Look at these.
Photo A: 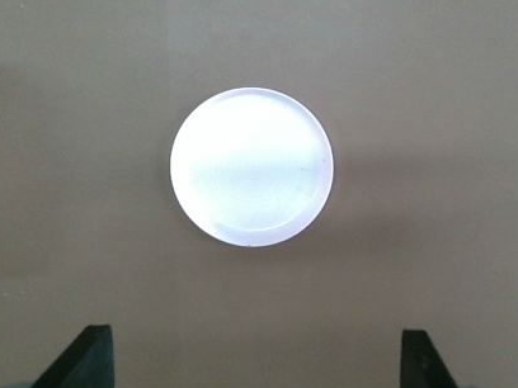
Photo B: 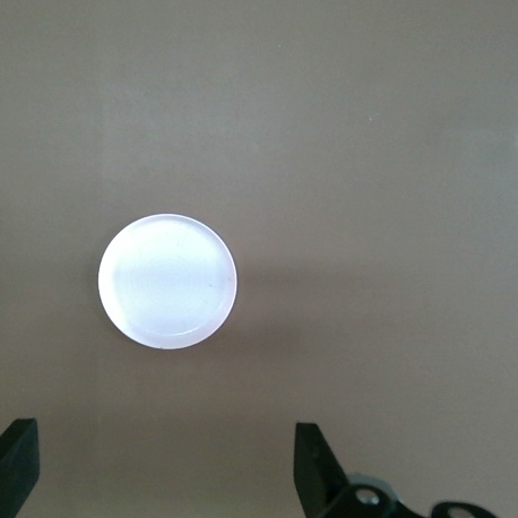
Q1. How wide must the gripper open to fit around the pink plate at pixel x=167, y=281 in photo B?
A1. 18.7cm

